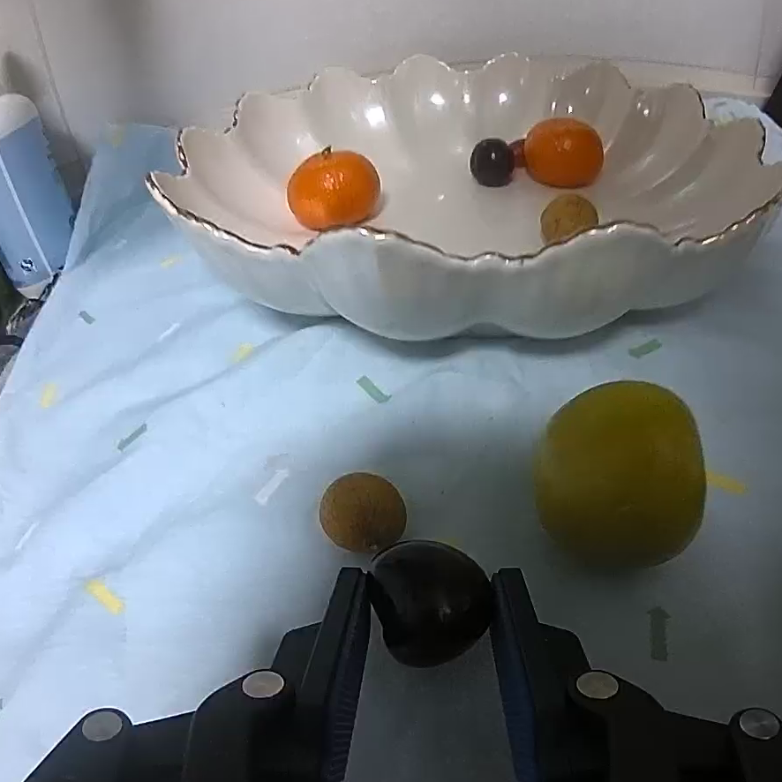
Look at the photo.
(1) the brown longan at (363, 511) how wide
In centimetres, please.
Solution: My estimate is 2.3cm.
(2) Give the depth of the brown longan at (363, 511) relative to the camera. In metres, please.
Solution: 0.139m.
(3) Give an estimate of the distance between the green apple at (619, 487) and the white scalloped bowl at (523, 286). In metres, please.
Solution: I get 0.059m.
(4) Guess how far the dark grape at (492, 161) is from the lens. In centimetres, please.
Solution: I'd estimate 26.6cm.
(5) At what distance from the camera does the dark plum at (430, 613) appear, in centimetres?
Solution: Around 10.9cm.
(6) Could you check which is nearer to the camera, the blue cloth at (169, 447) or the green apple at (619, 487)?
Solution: That's the green apple.
